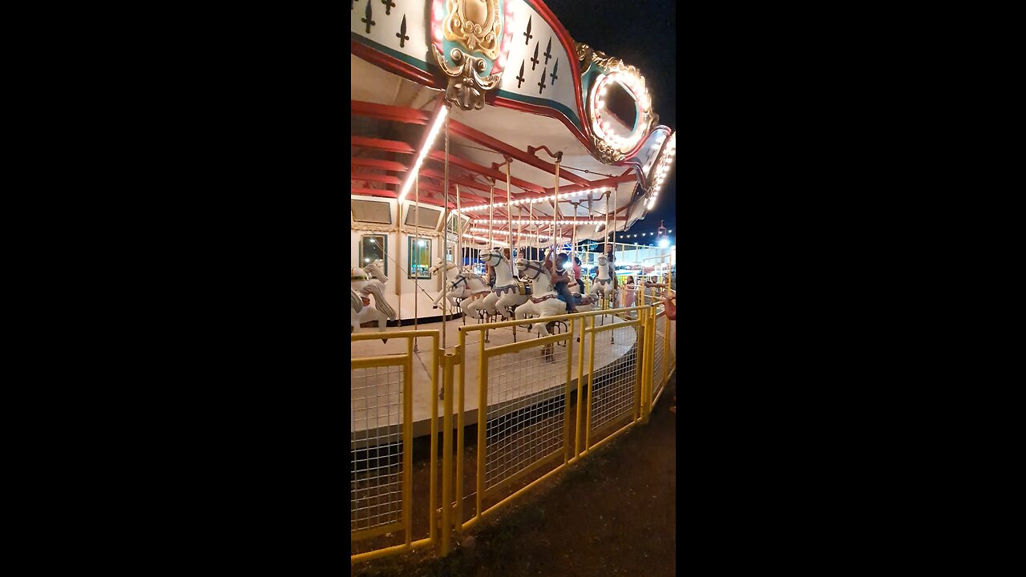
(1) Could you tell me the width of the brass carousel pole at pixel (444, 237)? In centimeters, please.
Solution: About 5 centimetres.
